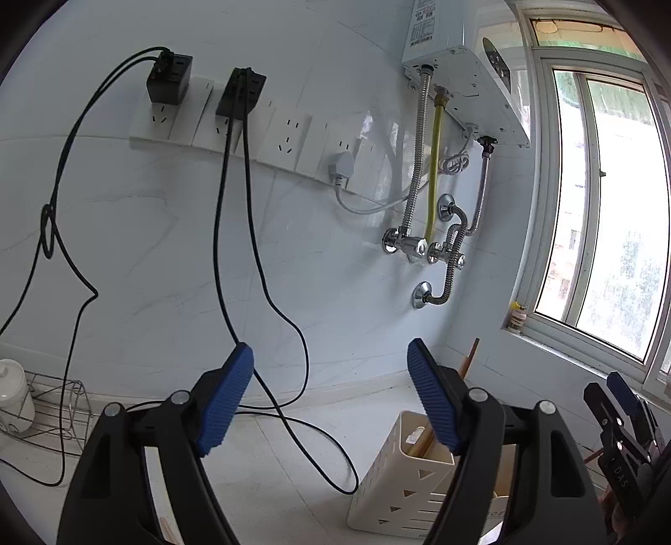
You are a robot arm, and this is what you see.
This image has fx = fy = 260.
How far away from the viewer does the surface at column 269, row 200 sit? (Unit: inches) 12.7
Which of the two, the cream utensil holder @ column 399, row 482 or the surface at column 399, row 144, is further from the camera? surface at column 399, row 144
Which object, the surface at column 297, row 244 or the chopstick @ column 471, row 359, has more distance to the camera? surface at column 297, row 244
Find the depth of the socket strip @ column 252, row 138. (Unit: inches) 10.9
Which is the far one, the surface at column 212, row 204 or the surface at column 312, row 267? surface at column 312, row 267
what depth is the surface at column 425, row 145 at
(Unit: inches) 16.5
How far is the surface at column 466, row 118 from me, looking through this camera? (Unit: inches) 17.0
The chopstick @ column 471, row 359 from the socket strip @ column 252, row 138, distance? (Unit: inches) 14.5
